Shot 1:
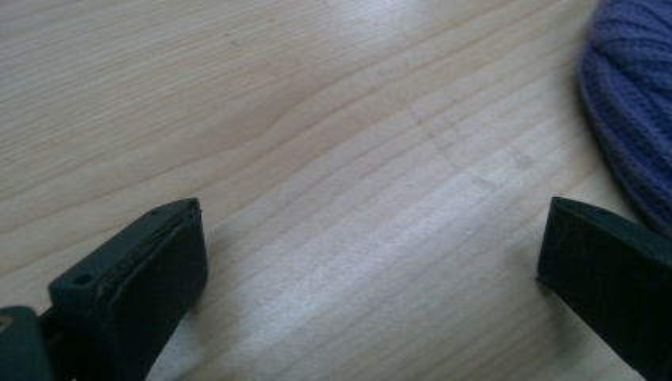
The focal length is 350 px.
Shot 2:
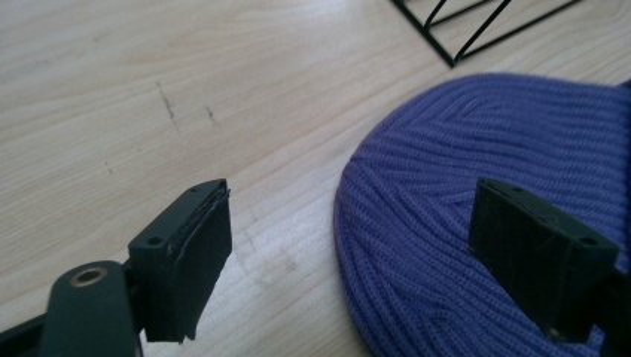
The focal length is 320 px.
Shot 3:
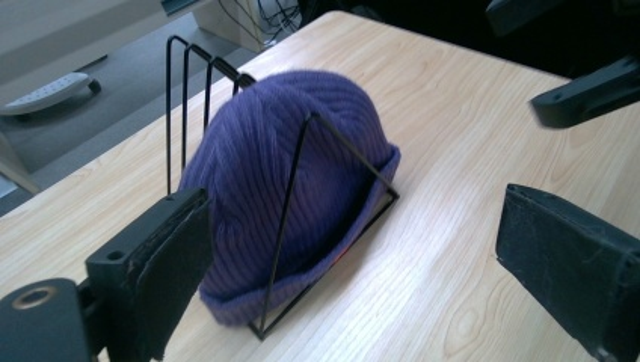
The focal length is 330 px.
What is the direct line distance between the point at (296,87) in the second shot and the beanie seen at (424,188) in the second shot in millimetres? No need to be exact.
101
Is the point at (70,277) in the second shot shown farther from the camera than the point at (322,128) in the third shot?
no
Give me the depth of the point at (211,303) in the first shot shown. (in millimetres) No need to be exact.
93
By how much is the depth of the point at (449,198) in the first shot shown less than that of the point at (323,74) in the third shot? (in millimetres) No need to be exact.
107
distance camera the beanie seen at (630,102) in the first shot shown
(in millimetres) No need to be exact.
105
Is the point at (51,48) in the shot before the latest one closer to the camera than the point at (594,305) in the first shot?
no
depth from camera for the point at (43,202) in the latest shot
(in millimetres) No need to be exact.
401
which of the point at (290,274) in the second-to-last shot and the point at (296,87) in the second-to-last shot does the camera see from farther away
point at (296,87) in the second-to-last shot
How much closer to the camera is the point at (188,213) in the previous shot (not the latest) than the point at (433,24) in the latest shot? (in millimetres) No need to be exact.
1328
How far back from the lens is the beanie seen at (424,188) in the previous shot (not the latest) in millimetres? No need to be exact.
166
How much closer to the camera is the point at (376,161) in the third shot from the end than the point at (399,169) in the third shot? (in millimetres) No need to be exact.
258
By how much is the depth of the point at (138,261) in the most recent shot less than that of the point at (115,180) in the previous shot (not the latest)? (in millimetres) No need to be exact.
117
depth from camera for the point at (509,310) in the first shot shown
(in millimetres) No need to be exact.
91
